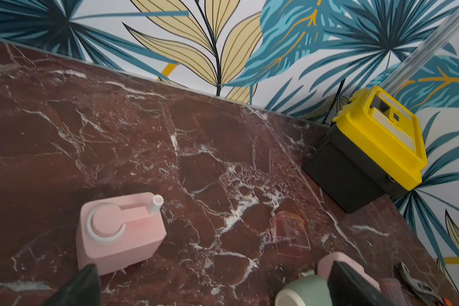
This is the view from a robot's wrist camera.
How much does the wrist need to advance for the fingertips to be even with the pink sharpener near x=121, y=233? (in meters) ~0.100 m
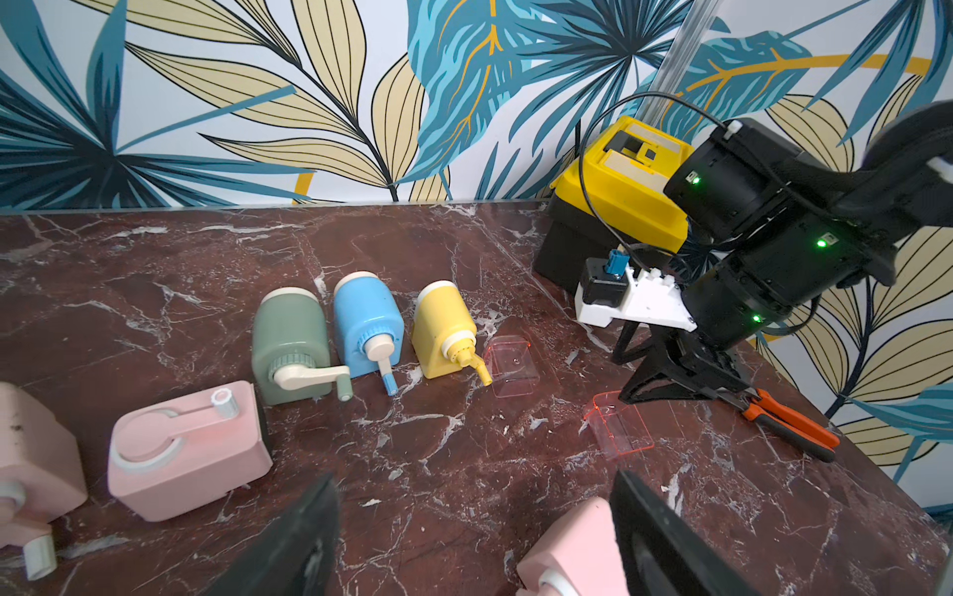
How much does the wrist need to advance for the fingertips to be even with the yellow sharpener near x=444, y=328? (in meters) ~0.212 m
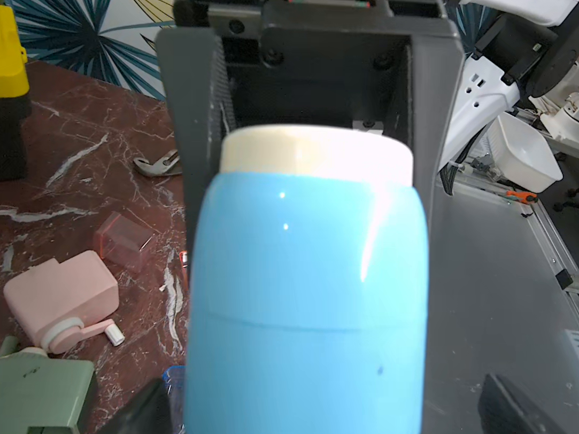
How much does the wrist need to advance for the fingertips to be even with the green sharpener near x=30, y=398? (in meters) ~0.122 m
